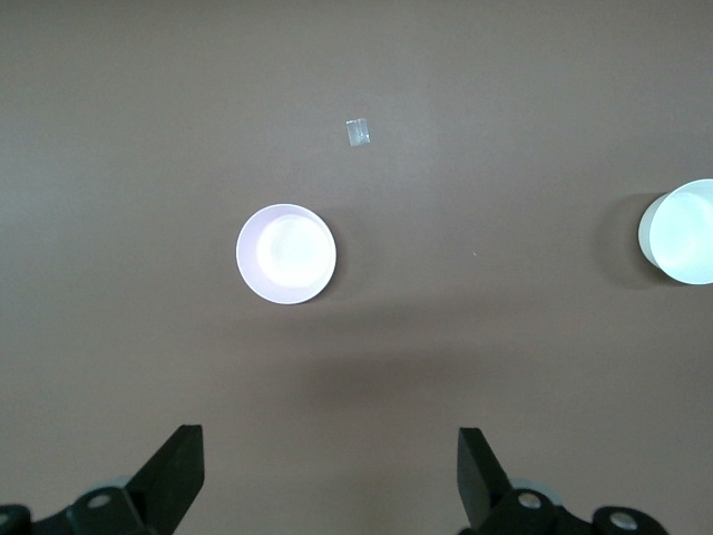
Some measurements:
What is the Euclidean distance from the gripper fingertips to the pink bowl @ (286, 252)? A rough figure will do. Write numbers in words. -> Sixteen inches
